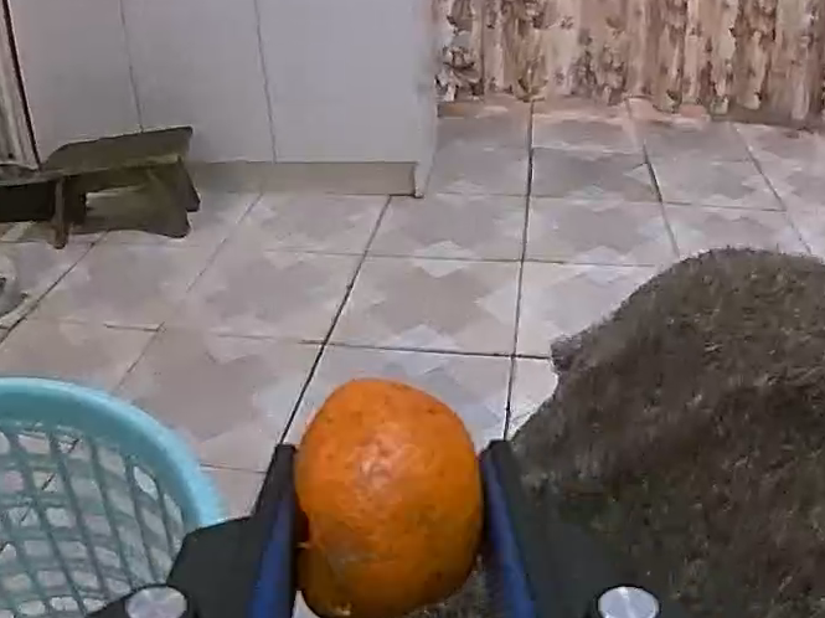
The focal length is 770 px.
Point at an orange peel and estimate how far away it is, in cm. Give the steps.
Position in the image: (386, 501)
Edges: (297, 504), (483, 501)
Apparent size = sqrt((483 - 297)^2 + (504 - 501)^2) = 186 px
Physical size: about 2.6 cm
Depth = focal length * physical size / apparent size = 770 * 2.6 / 186 = 10.8 cm
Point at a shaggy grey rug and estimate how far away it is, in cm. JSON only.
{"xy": [820, 443], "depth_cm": 25.4}
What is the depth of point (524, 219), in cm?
158.7
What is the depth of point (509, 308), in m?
1.304
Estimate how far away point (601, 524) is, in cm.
23.9
